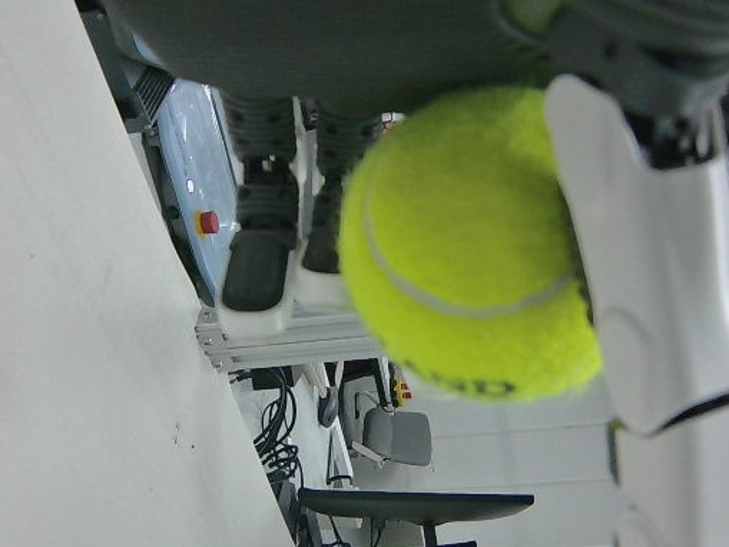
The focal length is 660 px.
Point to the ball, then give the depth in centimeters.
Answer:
(471, 242), 9.9 centimeters

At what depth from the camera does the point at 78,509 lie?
1.441 feet

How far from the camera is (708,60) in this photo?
0.07 metres

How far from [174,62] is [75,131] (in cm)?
43.5

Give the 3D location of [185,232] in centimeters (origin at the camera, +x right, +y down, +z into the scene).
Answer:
(-21.2, -4.8, 78.2)

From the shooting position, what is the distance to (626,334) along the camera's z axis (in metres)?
0.08

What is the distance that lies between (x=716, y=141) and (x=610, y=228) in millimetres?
15

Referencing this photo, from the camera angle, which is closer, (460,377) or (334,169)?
(460,377)

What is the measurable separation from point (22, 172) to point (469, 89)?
1.291ft

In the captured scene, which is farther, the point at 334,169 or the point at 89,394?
the point at 89,394

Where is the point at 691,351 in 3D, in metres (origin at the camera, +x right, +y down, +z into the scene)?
(0.037, 0.009, 0.076)

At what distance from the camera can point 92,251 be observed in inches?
19.31

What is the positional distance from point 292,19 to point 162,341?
54.4cm

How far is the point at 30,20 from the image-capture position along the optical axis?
1.447ft

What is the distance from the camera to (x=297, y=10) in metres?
0.08

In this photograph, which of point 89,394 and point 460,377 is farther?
point 89,394

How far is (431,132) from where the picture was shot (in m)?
0.10

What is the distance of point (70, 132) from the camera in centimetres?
47.7
